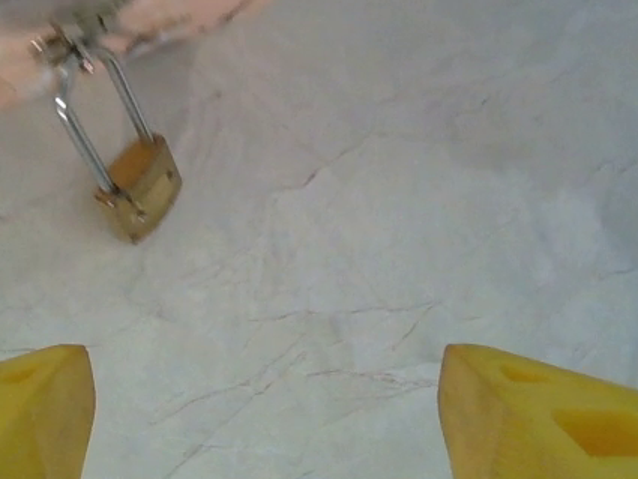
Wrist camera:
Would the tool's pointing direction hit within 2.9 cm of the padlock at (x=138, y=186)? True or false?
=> false
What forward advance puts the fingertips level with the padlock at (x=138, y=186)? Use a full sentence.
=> Only counting the approach direction, the padlock at (x=138, y=186) is forward of the fingertip plane by 9.6 cm.
